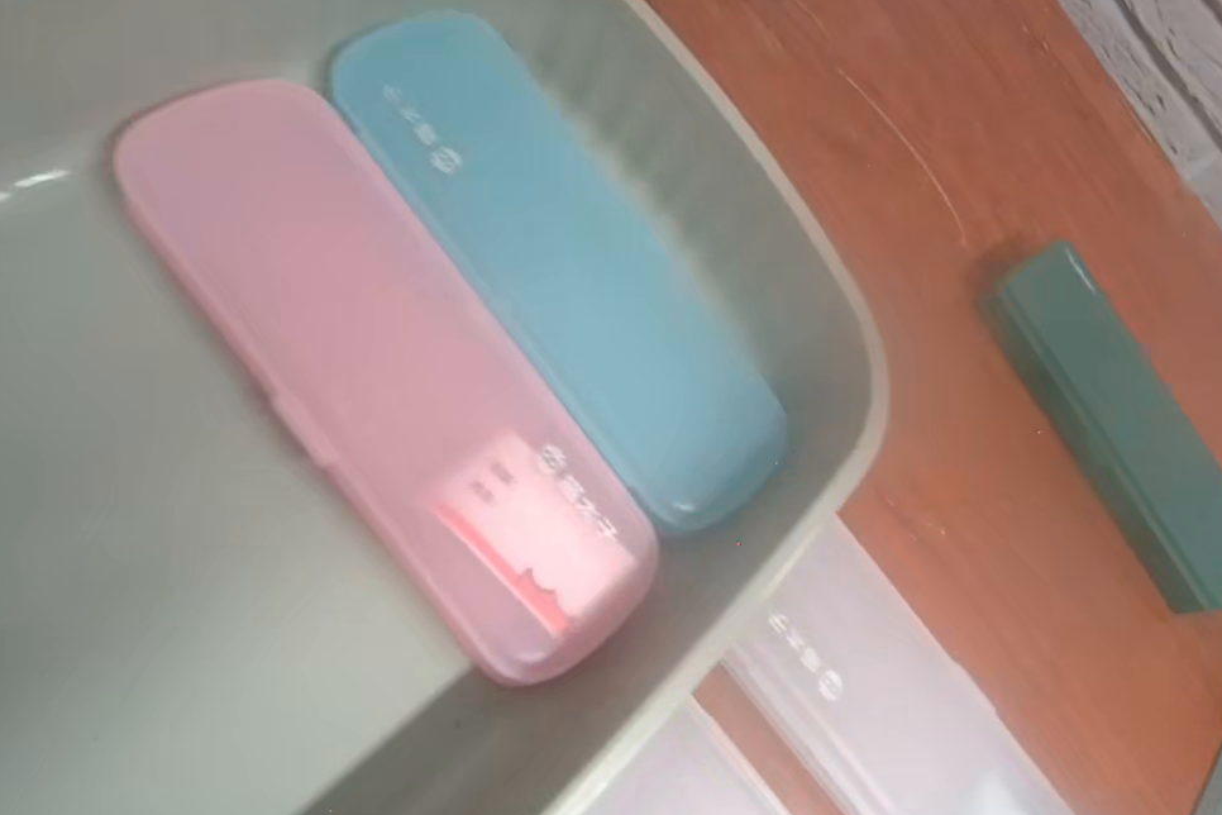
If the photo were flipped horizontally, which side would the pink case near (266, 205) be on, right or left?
right
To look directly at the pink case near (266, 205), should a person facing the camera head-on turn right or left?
right
